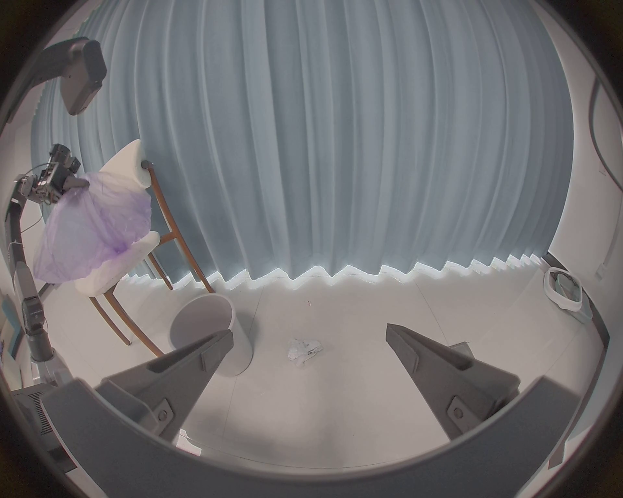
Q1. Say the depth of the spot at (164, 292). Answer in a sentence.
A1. The spot at (164, 292) appears at a camera distance of 839 mm.

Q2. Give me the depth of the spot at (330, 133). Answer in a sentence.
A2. From the viewpoint of this photo, the spot at (330, 133) is 496 mm away.

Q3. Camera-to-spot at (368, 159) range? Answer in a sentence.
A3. In this image, the depth of the spot at (368, 159) is roughly 578 mm.

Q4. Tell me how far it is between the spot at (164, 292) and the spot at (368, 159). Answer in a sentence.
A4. A string stretched from the spot at (164, 292) to the spot at (368, 159) would measure 1325 mm.

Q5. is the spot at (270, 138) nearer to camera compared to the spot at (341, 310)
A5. Yes.

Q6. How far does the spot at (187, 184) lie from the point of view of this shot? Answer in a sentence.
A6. The spot at (187, 184) sits 571 mm from the camera.

